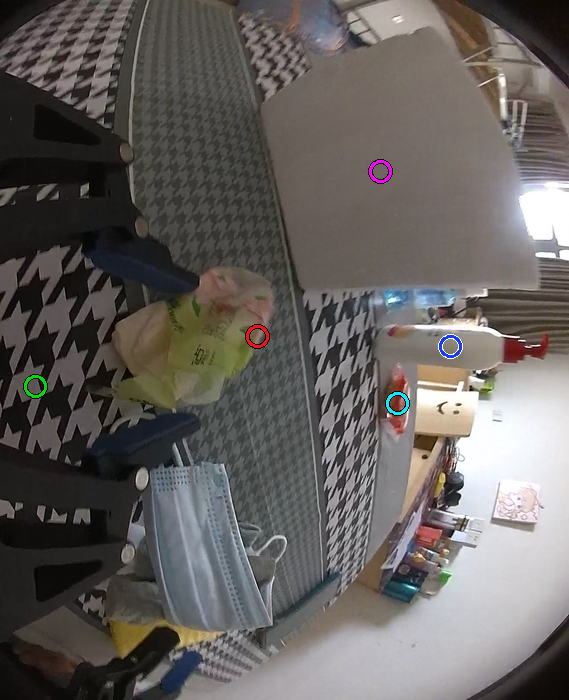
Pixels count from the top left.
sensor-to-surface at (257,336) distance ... 0.125 meters.
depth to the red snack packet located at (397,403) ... 0.303 meters.
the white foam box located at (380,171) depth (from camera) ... 0.113 meters.
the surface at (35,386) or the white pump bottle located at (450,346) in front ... The surface at (35,386).
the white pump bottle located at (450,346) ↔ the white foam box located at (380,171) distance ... 0.187 meters.
